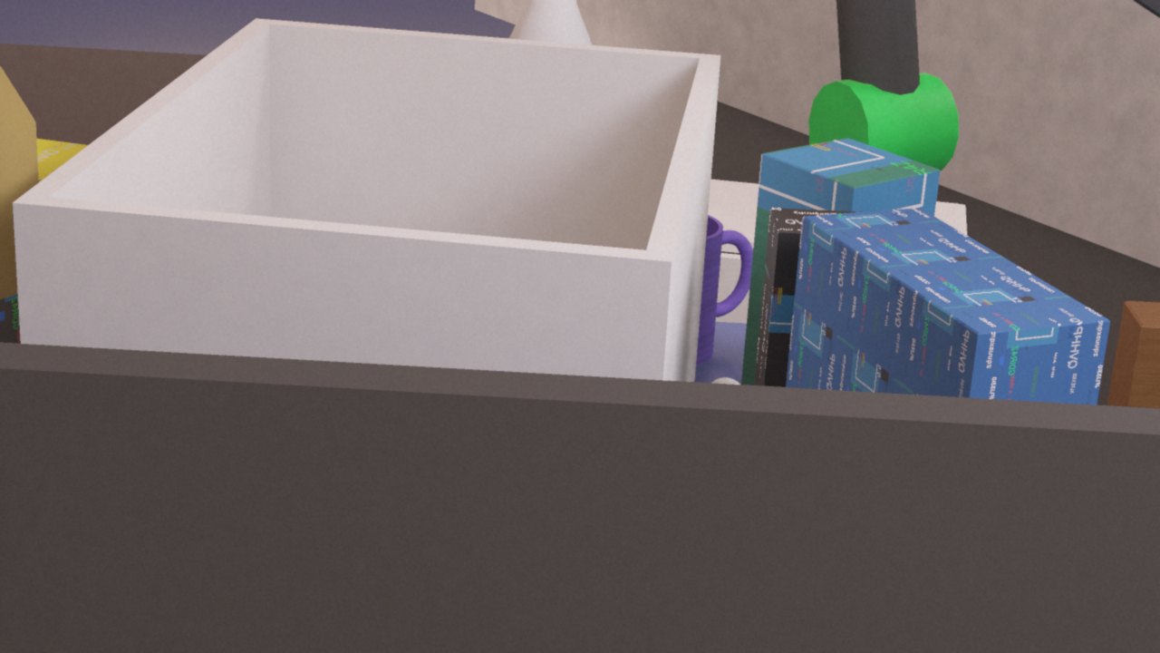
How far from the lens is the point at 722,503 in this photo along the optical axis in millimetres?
589

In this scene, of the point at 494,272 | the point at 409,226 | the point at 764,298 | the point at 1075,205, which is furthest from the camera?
the point at 1075,205

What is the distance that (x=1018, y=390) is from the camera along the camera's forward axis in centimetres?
84.5

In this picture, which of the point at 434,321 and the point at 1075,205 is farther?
the point at 1075,205

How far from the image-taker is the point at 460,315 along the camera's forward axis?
34.36 inches

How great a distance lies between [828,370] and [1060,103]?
12.145ft

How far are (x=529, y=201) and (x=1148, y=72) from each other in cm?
330.0

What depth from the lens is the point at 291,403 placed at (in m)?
0.58

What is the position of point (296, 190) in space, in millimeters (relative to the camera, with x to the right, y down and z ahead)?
(-186, -89, 1276)

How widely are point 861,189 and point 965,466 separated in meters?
0.49

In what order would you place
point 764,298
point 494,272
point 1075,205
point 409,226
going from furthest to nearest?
point 1075,205 → point 409,226 → point 764,298 → point 494,272

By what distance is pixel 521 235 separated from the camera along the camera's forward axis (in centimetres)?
126.8

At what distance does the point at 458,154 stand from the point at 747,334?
23.8 cm

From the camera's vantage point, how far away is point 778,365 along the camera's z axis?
1.03 metres

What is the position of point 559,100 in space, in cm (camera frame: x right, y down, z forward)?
(-1.3, -14.4, 123.3)

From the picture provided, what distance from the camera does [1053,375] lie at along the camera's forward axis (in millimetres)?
849

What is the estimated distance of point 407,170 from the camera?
1262mm

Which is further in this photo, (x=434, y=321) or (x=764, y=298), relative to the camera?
(x=764, y=298)

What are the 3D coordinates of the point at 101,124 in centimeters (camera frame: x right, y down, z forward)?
(-122.2, -51.4, 495.0)

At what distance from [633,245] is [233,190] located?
0.26 m

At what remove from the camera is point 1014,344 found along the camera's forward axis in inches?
32.87

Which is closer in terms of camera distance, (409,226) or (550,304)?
(550,304)

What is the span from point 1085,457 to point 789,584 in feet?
0.32
